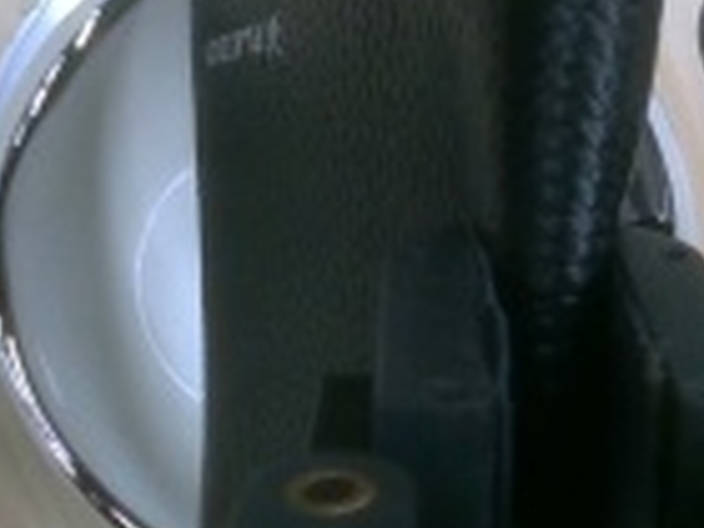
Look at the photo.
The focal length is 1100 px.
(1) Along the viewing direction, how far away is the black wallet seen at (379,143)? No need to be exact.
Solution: 13 centimeters.
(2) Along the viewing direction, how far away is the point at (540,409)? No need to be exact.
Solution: 9 centimeters.
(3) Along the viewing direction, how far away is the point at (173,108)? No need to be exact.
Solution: 26 centimeters.
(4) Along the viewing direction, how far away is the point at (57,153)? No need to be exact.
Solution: 23 centimeters.
